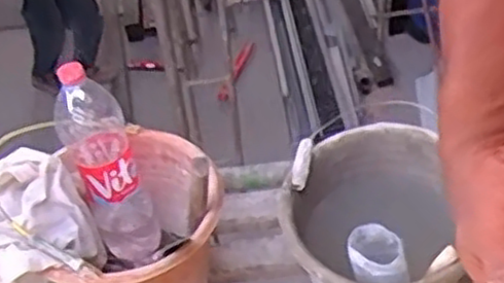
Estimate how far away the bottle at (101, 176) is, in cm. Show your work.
Edge pixels: (71, 60), (138, 266)
True size ≈ 30.6 cm
Apparent size = √((138 - 71)² + (266 - 60)²) = 217 px
Focal length ≈ 740 px
Depth = focal length × true size / apparent size = 740 × 30.6 / 217 = 104.4 cm
